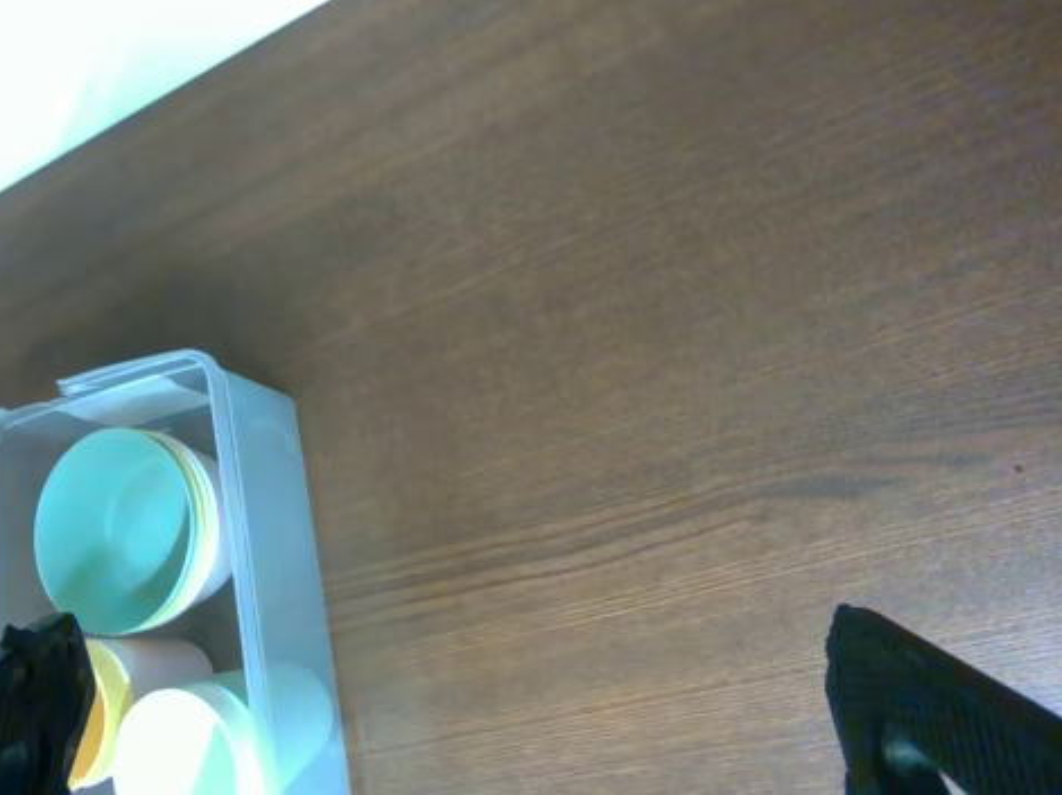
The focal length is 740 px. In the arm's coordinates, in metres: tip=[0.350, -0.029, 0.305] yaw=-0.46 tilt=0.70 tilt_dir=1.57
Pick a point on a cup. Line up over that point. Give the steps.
Cup: at (138, 667)
Going straight down, the gripper lands at: (651, 556)
Offset right in the image ≈ -0.261 m
Offset up in the image ≈ -0.060 m
Image right, in the arm's axes = (cos(yaw), sin(yaw)) = (cos(-0.46), sin(-0.46)) = (0.896, -0.444)
Image up, in the arm's axes = (-sin(yaw), cos(yaw)) = (0.444, 0.896)
Move = offset right * image right + offset up * image up = -0.261 * (0.896, -0.444) + (-0.060) * (0.444, 0.896) = (-0.260, 0.062) m
Goal = tip + move = (0.350, -0.029) + (-0.260, 0.062) = (0.090, 0.033) m
Distance to move = sqrt((-0.260)^2 + 0.062^2) = 0.267 m
Lined up to begin with (within 0.02 m)? 0.267 >= 0.02, so no
